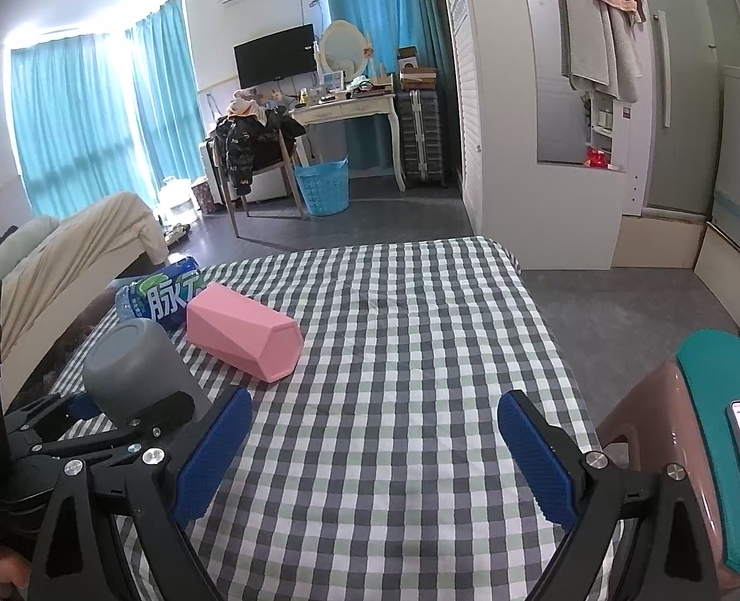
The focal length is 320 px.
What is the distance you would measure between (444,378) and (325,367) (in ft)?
0.32

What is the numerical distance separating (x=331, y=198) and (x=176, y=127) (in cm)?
227.8

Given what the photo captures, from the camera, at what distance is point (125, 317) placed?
28.6 cm

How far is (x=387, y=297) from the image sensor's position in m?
0.32

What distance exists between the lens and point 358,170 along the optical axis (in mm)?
2555

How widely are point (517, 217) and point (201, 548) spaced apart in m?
1.24

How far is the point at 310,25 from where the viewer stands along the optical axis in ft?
6.04

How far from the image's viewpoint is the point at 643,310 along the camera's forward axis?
0.92 m

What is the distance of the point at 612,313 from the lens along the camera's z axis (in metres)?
0.94

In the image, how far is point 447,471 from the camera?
173 mm

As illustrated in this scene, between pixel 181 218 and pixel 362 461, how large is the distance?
9.588 feet

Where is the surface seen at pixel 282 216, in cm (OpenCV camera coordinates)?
(-61.3, -58.5, 214.9)

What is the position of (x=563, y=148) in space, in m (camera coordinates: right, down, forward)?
(0.686, -0.542, 0.909)

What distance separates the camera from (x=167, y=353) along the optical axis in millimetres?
160

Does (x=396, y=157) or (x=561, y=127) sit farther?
(x=396, y=157)

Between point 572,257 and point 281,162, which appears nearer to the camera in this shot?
point 572,257

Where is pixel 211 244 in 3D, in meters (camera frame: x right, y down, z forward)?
(-1.067, -0.379, 1.980)

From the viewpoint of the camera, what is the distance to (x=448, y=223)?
170.1cm

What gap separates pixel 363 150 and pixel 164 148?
90.52 inches

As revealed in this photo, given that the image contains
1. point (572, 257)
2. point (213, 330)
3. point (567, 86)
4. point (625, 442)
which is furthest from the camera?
point (572, 257)

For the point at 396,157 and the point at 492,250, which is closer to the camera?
the point at 492,250

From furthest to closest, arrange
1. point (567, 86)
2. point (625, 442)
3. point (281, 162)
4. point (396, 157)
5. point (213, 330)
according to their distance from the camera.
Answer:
point (396, 157)
point (281, 162)
point (567, 86)
point (625, 442)
point (213, 330)

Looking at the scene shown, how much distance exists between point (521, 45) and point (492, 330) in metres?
1.03
